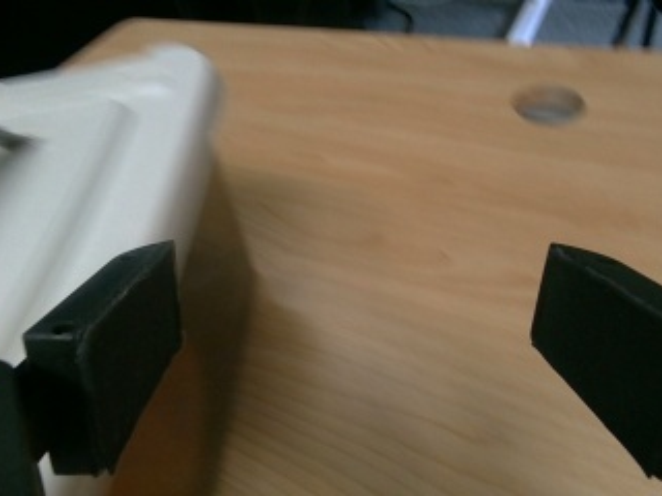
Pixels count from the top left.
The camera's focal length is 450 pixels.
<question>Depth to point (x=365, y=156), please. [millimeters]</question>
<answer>Depth: 345 mm.</answer>
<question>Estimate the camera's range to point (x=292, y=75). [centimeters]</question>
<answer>Close to 44 cm.</answer>
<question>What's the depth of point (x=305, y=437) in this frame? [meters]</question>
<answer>I'd estimate 0.22 m.</answer>
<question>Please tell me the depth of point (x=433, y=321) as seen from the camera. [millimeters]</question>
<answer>The depth is 249 mm.</answer>
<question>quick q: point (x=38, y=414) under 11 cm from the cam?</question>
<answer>yes</answer>
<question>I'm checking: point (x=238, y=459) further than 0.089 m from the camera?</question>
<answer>yes</answer>
